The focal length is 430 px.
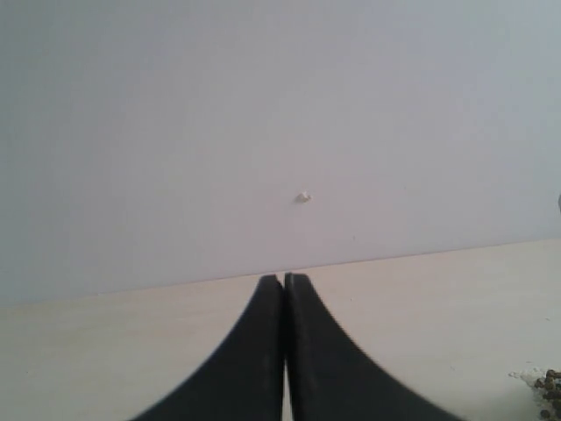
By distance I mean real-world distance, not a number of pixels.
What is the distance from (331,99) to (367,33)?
98 millimetres

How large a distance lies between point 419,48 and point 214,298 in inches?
18.48

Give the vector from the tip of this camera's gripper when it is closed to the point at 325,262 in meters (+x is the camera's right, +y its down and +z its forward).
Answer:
(0.077, 0.088, 0.603)

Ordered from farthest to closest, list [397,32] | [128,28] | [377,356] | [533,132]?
[533,132] > [397,32] > [128,28] > [377,356]

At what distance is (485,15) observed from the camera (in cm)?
60.6

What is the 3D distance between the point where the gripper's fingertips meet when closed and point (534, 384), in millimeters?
438

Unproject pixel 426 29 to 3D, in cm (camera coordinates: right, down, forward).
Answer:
(20.4, -22.3, 60.1)

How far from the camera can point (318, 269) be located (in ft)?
2.362

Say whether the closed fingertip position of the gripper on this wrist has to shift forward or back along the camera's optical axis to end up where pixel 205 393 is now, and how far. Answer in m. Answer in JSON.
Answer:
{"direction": "back", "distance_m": 0.054}

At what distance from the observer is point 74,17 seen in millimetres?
530

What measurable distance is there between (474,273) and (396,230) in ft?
0.434

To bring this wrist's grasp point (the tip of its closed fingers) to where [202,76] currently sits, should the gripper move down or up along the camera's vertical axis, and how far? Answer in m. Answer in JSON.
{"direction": "up", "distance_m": 0.185}

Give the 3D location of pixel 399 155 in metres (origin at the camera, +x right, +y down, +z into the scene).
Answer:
(0.186, -0.055, 0.669)

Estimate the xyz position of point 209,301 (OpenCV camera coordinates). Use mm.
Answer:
(-104, 165, 646)

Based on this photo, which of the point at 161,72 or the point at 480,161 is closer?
the point at 161,72

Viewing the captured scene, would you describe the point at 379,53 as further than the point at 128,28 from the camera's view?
Yes

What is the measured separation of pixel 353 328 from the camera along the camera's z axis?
551 millimetres

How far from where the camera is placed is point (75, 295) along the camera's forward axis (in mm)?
676

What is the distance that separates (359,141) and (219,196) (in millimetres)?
227

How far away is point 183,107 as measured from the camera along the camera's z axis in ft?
1.939

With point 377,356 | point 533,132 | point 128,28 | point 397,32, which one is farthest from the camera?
point 533,132

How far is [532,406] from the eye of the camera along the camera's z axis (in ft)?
1.342

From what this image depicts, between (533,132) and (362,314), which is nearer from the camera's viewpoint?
(362,314)

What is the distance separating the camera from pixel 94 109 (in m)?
0.575

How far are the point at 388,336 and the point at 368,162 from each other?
0.259m

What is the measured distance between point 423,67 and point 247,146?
27.7 cm

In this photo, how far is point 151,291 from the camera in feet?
2.263
